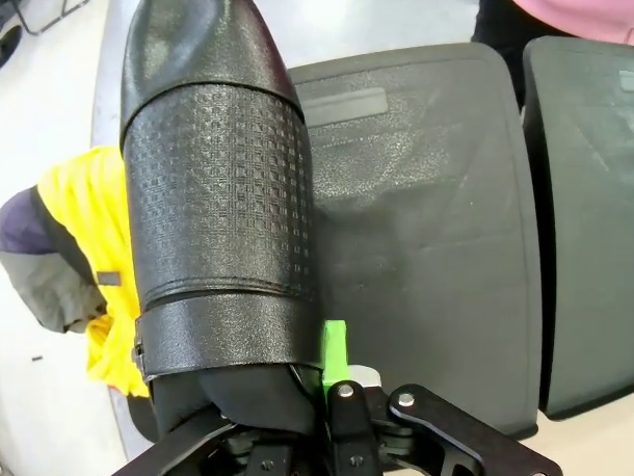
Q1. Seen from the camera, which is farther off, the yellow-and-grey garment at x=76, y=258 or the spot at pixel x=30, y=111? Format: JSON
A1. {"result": "spot at pixel x=30, y=111"}

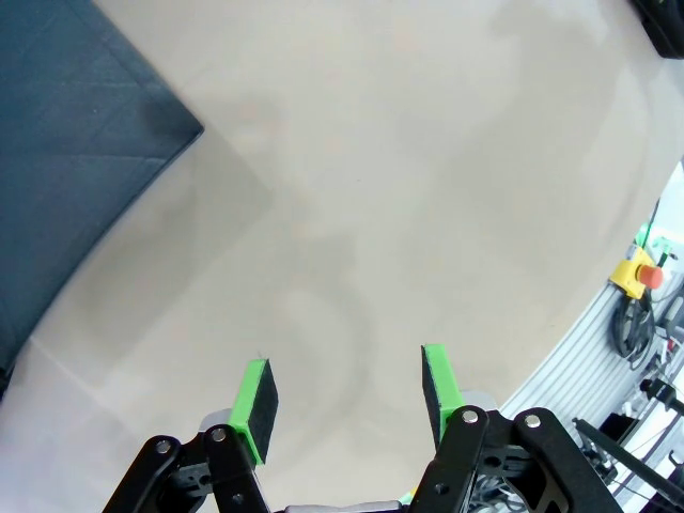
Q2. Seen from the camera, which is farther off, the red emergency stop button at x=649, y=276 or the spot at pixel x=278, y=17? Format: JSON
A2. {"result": "red emergency stop button at x=649, y=276"}

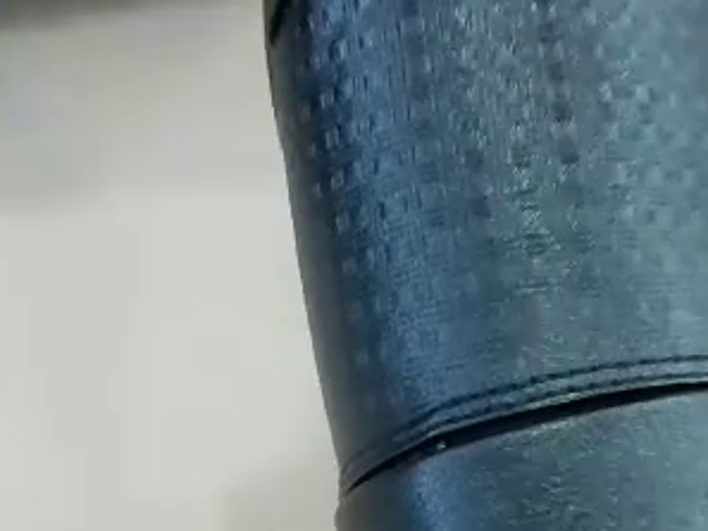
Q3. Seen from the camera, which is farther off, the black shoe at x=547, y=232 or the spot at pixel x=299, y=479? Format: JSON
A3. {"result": "spot at pixel x=299, y=479"}

